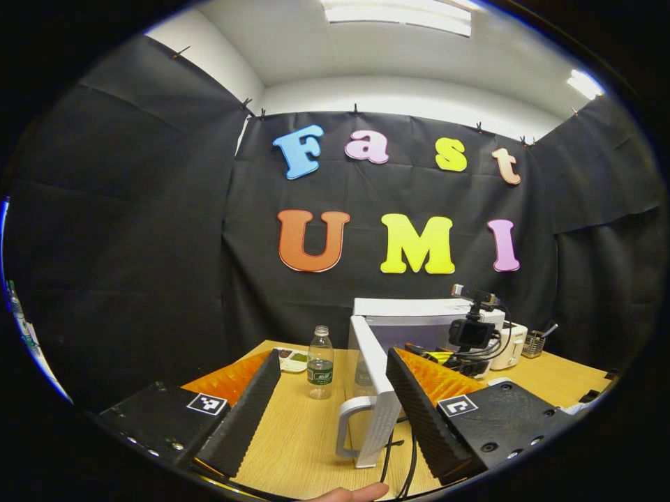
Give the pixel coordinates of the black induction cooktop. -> I don't see any black induction cooktop in this image.
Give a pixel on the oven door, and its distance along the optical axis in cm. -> [378, 390], 16.6 centimetres
